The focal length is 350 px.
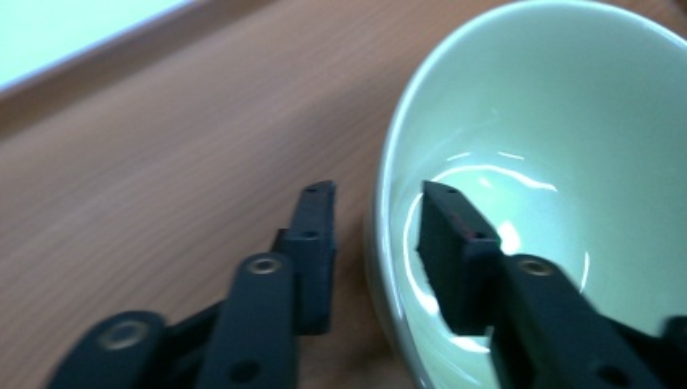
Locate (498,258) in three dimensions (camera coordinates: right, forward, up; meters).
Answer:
(0.031, 0.071, -0.013)

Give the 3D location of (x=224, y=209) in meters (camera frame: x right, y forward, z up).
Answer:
(-0.041, 0.121, -0.005)

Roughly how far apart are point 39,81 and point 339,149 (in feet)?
0.32

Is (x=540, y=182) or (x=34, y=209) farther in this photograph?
(x=540, y=182)

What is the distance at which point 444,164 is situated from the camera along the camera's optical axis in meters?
0.13

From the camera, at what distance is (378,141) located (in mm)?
141

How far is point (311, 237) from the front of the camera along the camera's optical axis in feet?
0.25

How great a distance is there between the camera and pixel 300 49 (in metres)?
0.14

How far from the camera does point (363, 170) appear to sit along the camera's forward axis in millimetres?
137

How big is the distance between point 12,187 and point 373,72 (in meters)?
0.13

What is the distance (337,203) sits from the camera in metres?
0.13

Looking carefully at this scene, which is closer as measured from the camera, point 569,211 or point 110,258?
point 110,258

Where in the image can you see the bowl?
(535,98)

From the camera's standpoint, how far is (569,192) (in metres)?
0.13

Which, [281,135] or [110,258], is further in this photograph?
[281,135]

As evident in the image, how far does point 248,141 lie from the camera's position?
129 mm

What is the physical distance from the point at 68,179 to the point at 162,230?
0.109 ft

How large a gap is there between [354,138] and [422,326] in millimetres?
73
